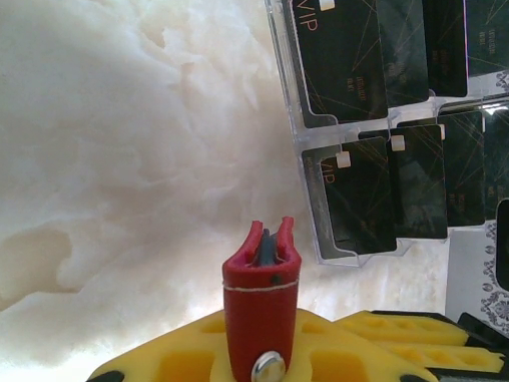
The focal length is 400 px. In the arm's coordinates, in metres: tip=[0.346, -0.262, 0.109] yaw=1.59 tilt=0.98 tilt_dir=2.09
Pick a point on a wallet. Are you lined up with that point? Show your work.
Wallet: at (263, 295)
Spot straight below the gripper: (67, 268)
Gap right in the image ≈ -0.025 m (measured in the arm's xy plane; from this camera angle, the point appears right of the landing spot)
Gap up in the image ≈ 0.018 m (measured in the arm's xy plane; from this camera angle, the point appears below the landing spot)
Image right, in the arm's axes = (cos(yaw), sin(yaw)) = (cos(1.59), sin(1.59)) = (-0.019, 1.000)
Image up, in the arm's axes = (-sin(yaw), cos(yaw)) = (-1.000, -0.019)
Move = gap right * image right + gap up * image up = -0.025 * (-0.019, 1.000) + 0.018 * (-1.000, -0.019) = (-0.018, -0.025) m
New position = tip + move = (0.346, -0.262) + (-0.018, -0.025) = (0.328, -0.287) m
Distance to move = sqrt((-0.018)^2 + (-0.025)^2) = 0.031 m
Lined up (within 0.02 m)? 0.031 >= 0.02, so no
